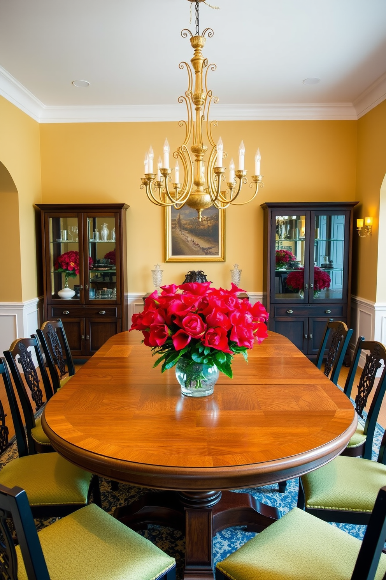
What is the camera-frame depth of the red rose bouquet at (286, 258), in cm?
466.4
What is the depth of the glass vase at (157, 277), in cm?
487.1
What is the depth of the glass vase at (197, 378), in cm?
174.4
